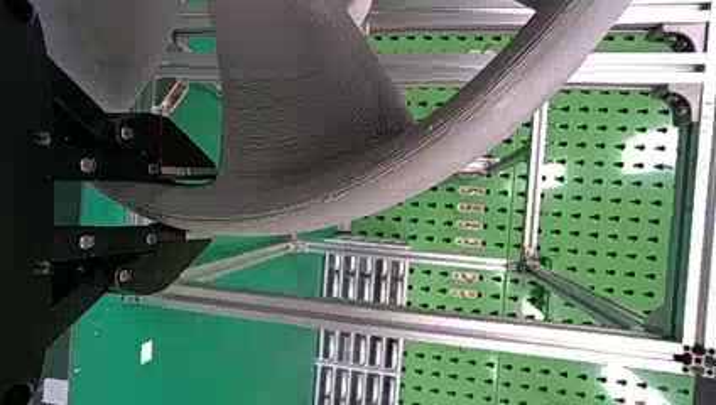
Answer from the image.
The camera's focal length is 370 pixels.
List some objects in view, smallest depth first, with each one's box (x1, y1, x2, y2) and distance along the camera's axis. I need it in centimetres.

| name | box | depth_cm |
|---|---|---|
| metal roller track | [138, 285, 684, 373] | 25.4 |
| metal roller track | [157, 52, 706, 86] | 28.8 |
| white paper piece | [140, 341, 154, 364] | 34.3 |
| metal roller track | [314, 255, 409, 405] | 96.7 |
| green perforated pegboard | [539, 89, 679, 314] | 99.7 |
| green perforated pegboard | [505, 272, 599, 326] | 104.1 |
| green perforated pegboard | [496, 354, 694, 405] | 104.7 |
| green perforated pegboard | [351, 88, 515, 258] | 106.4 |
| green perforated pegboard | [368, 32, 672, 54] | 108.5 |
| green perforated pegboard | [407, 265, 505, 316] | 108.7 |
| green perforated pegboard | [400, 343, 498, 405] | 109.3 |

